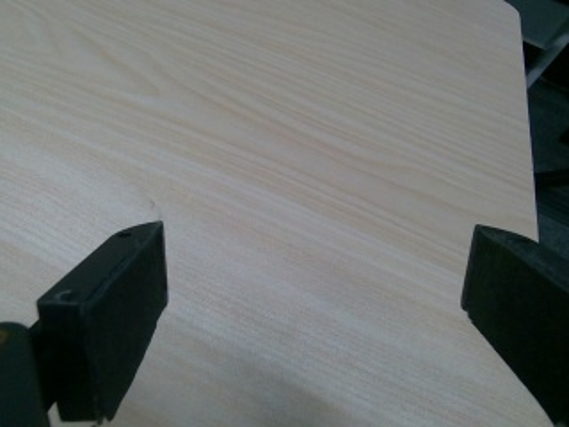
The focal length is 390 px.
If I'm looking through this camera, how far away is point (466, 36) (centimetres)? 34.2 centimetres.
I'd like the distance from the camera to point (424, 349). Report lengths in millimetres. 156 millimetres.
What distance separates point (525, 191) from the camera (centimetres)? 23.5 centimetres.
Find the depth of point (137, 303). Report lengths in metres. 0.081 metres.
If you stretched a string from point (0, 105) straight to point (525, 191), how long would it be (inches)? 11.2 inches.
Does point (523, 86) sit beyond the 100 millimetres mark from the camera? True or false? True.
